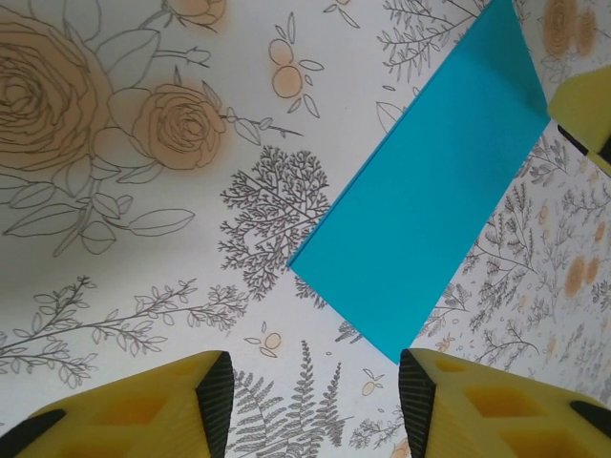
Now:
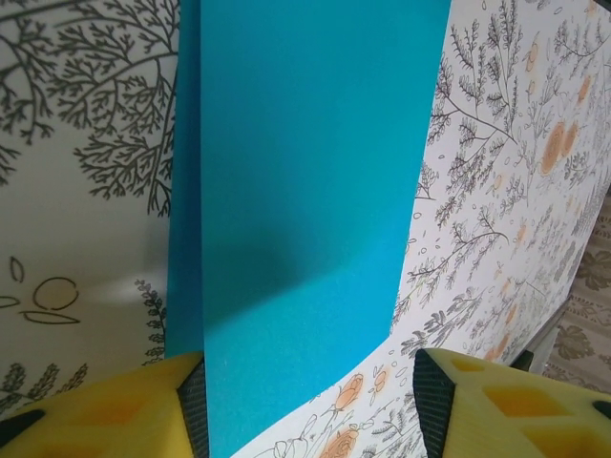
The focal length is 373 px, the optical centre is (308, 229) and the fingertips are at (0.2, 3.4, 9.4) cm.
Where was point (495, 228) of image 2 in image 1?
[524, 338]
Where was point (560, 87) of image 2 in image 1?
[574, 232]
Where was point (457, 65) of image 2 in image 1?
[483, 226]
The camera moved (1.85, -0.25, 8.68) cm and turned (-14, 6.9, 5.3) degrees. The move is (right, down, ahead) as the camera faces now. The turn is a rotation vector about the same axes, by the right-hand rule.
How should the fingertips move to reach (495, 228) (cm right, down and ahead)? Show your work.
Match in image 1: (524, 338)
Lens distortion: small
Without the rotation = (524, 338) rotated by (14, -6.9, -5.3) degrees = (466, 224)
Shift in x = 466 − 495 = -29 px
Pixels from centre = 466 − 308 = 158 px
Depth = (focal length × move right − pixels from centre × move ahead) / shift = (373 × 1.85 − 158 × 8.68) / (-29) = (690.05 − 1371.44) / (-29) = -681.39 / (-29) = 23.5 cm
Right of the camera = (x − centre x) × depth / focal length = (495 − 308) × 23.5 / 373 = 11.8 cm
Down from the camera = (y − centre y) × depth / focal length = (228 − 229) × 23.5 / 373 = -0.1 cm
Offset = (right, down, depth) − fingertips = (11.8, -0.1, 23.5) − (0.2, 3.4, 9.4) = (11.6, -3.5, 14.1) cm
Between the fingers? no
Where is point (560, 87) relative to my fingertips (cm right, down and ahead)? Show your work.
Match in image 1: (574, 232)
Lens distortion: small
Without the rotation = (574, 232) rotated by (14, -6.9, -5.3) degrees = (514, 120)
Shift in x = 514 − 560 = -46 px
Pixels from centre = 514 − 308 = 206 px
Depth = (focal length × move right − pixels from centre × move ahead) / shift = (373 × 1.85 − 206 × 8.68) / (-46) = (690.05 − 1788.08) / (-46) = -1098.03 / (-46) = 23.9 cm
Right of the camera ≈ 16.4 cm
Down from the camera ≈ -9.3 cm
Offset = (right, down, depth) − fingertips = (16.4, -9.3, 23.9) − (0.2, 3.4, 9.4) = (16.2, -12.7, 14.5) cm
Between the fingers? no
